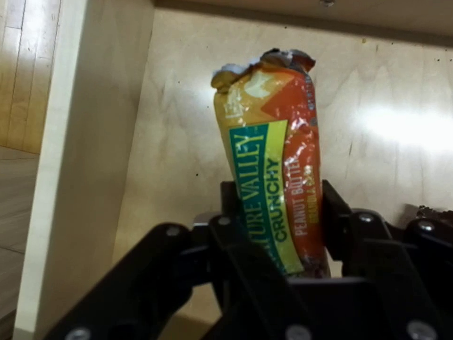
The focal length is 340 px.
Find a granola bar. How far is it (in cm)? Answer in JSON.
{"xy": [273, 160], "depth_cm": 14.4}
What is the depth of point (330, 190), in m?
0.158
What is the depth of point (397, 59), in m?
0.234
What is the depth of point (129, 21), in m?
0.225
